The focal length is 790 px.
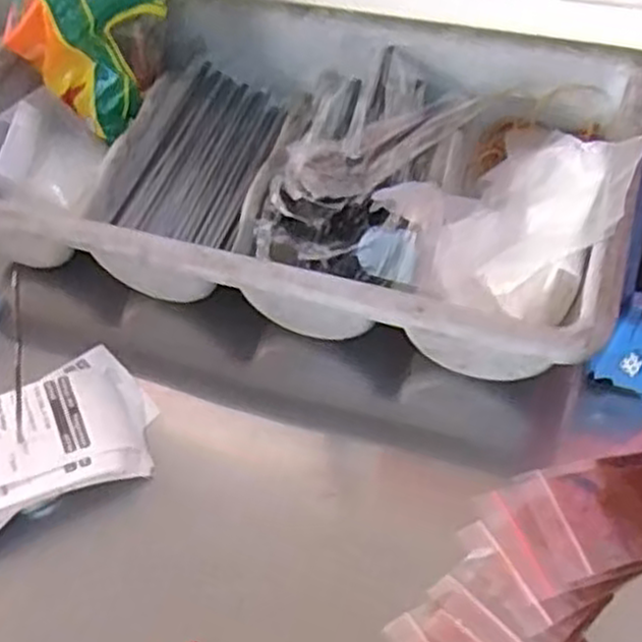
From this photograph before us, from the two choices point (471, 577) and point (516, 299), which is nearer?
point (471, 577)

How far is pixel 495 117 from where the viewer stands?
65.7cm

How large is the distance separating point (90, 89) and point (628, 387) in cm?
47.0

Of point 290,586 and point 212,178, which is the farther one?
point 212,178

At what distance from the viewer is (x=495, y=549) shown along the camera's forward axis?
1.519ft

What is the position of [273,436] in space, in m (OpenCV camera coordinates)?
(-0.033, 0.080, 0.540)

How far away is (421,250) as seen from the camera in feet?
1.787

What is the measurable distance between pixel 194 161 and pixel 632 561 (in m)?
0.440

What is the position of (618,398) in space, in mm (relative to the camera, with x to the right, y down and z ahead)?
(207, 54, 551)

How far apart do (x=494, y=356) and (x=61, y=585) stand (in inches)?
12.54

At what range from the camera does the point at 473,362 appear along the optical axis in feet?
1.757

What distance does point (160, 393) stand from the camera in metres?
0.561

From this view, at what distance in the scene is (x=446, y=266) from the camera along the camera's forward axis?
554 mm

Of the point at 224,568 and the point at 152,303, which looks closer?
the point at 224,568

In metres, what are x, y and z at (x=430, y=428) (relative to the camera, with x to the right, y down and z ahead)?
(0.084, 0.083, 0.605)

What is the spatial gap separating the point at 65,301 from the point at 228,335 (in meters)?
0.139

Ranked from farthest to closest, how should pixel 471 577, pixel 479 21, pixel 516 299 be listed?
pixel 479 21 → pixel 516 299 → pixel 471 577

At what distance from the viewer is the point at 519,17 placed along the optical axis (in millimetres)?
627

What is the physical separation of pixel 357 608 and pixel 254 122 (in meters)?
0.411

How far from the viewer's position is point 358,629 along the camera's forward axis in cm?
47.0

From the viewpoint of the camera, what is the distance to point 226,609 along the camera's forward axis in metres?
0.483

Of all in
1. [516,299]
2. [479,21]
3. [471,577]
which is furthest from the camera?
[479,21]

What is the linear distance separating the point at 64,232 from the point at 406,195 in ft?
0.764
